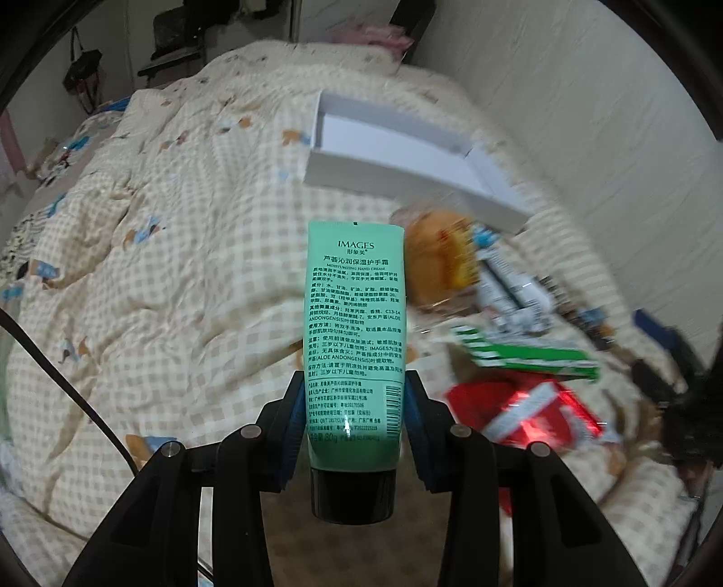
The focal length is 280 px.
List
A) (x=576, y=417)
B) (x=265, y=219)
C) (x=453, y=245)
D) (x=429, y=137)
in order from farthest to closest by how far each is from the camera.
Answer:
1. (x=429, y=137)
2. (x=265, y=219)
3. (x=453, y=245)
4. (x=576, y=417)

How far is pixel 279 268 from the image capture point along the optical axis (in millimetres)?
181

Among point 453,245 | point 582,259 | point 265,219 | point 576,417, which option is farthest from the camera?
point 582,259

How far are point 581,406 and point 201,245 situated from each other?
1.113ft

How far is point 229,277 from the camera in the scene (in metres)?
0.17

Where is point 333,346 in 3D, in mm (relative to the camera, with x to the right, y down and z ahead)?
(-8, 14, 106)

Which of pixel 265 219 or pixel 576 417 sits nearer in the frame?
pixel 576 417

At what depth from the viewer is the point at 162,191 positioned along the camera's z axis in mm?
294

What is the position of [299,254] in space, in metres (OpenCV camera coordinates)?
(-0.040, -0.039, 0.195)

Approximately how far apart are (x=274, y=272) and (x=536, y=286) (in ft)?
0.71

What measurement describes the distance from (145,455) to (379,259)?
0.23 metres

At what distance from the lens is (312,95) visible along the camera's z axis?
33.1cm

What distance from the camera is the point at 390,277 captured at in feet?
0.38

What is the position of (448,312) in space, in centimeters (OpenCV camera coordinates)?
(6.4, 0.3, 18.1)

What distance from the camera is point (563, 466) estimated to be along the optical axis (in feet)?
0.18

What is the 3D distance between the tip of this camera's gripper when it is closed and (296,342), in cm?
4.5

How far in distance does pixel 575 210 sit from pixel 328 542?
2.850 ft

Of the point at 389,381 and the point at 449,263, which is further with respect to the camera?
the point at 449,263

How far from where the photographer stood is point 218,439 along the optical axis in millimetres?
132

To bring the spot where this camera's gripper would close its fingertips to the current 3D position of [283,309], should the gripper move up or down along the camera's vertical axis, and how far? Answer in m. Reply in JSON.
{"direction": "up", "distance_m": 0.034}

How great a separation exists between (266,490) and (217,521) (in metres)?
0.02

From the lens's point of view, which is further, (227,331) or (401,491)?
(227,331)

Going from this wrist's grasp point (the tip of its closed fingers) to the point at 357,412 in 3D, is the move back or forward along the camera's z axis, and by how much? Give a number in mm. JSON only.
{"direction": "back", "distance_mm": 32}

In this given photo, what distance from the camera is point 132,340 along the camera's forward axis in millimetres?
204

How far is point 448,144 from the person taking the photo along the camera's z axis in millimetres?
373

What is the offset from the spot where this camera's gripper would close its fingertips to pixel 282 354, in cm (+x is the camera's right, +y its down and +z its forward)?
(-4.1, -0.8, 2.5)

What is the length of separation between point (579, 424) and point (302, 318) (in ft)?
0.56
